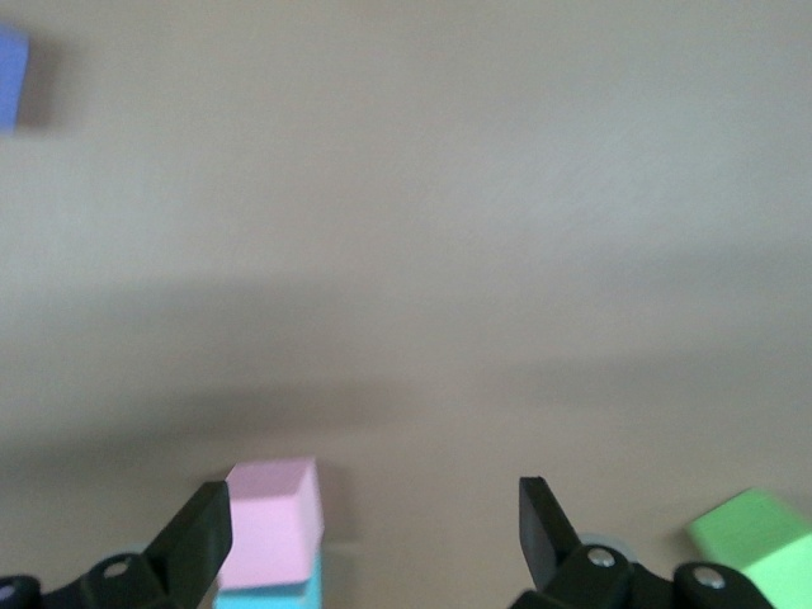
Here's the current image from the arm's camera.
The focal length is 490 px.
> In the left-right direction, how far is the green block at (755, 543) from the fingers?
right by 26.5 cm
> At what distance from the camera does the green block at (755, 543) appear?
35.4 cm
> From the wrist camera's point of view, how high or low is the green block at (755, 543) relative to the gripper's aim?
down by 13.4 cm
